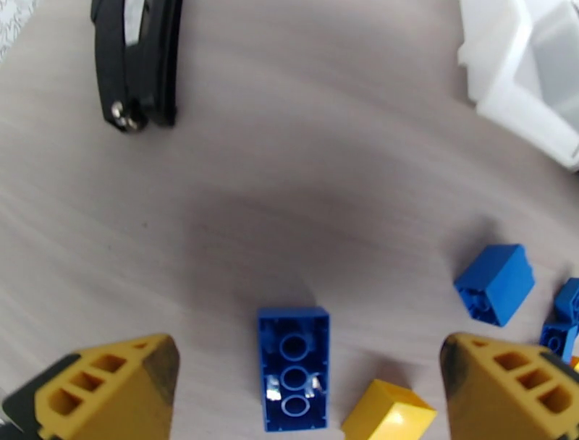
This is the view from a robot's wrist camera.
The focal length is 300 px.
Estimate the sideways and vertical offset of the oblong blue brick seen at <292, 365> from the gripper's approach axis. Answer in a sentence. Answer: To center the oblong blue brick seen at <292, 365> on the tool axis, the gripper moves 0.8 cm to the left and 3.6 cm down.
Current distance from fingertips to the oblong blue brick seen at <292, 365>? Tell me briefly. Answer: 4.2 cm away.
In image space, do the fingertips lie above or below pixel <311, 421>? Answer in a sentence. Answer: In the picture, the fingertips are above pixel <311, 421>.
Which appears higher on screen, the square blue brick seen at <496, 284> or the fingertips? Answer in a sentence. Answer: In the picture, the square blue brick seen at <496, 284> appears higher than the fingertips.
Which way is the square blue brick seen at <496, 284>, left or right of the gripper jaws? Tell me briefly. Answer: Easy: right.
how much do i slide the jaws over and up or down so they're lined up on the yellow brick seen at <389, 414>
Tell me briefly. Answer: About 3.9 cm to the right and 5.6 cm down.
